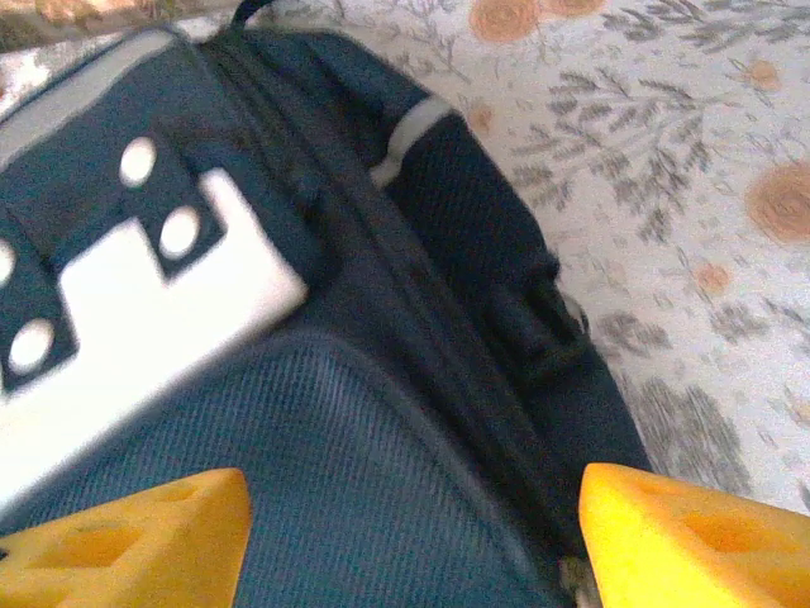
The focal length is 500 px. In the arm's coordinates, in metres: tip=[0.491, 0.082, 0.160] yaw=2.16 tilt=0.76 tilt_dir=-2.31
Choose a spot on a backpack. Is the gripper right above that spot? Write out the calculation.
Backpack: pixel (280, 275)
Going straight down, the gripper lands at: (440, 483)
Gap right in the picture: about -0.043 m
Gap up in the picture: about 0.056 m
Picture right, in the arm's axes = (cos(yaw), sin(yaw)) = (cos(2.16), sin(2.16)) = (-0.556, 0.831)
Picture up, in the arm's axes = (-sin(yaw), cos(yaw)) = (-0.831, -0.556)
Move = gap right * picture right + gap up * picture up = -0.043 * (-0.556, 0.831) + 0.056 * (-0.831, -0.556) = (-0.023, -0.067) m
Goal = tip + move = (0.491, 0.082) + (-0.023, -0.067) = (0.468, 0.015) m
Length of the move = sqrt((-0.023)^2 + (-0.067)^2) = 0.071 m
Lined up (within 0.02 m)? 0.071 >= 0.02, so no
